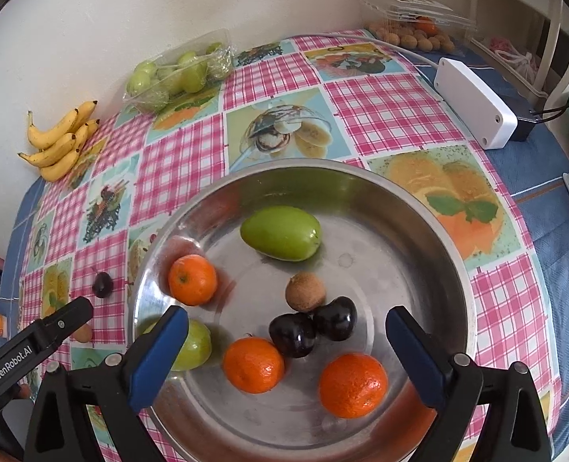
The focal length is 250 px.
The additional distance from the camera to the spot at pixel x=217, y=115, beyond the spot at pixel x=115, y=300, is 2.7 inches.
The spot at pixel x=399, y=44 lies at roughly 10.6 inches from the camera.
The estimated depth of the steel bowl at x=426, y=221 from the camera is 5.2 inches.
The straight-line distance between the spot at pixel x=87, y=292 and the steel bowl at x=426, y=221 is 13.3 inches.
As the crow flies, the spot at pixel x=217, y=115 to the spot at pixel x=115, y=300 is 9.5 inches.
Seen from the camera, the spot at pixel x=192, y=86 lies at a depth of 11.7 inches.
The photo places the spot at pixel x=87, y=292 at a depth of 8.4 inches.
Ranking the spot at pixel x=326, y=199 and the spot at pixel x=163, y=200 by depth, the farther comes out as the spot at pixel x=163, y=200.
